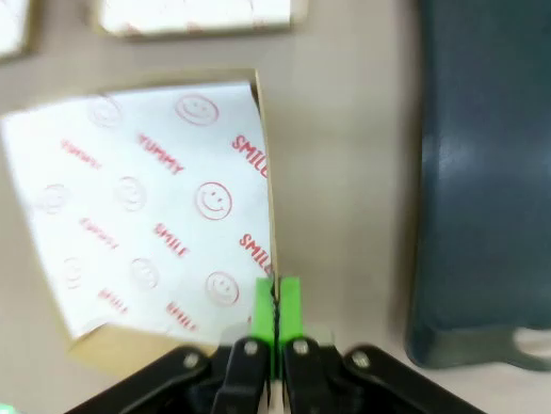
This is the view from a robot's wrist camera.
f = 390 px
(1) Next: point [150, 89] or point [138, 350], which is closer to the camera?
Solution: point [150, 89]
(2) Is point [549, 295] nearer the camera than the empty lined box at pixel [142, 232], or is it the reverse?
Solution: empty lined box at pixel [142, 232]
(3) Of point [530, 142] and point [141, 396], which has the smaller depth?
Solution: point [141, 396]
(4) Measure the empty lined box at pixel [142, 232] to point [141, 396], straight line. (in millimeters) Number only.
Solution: 90
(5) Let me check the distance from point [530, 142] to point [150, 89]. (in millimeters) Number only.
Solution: 247
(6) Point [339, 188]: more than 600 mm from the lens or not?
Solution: No
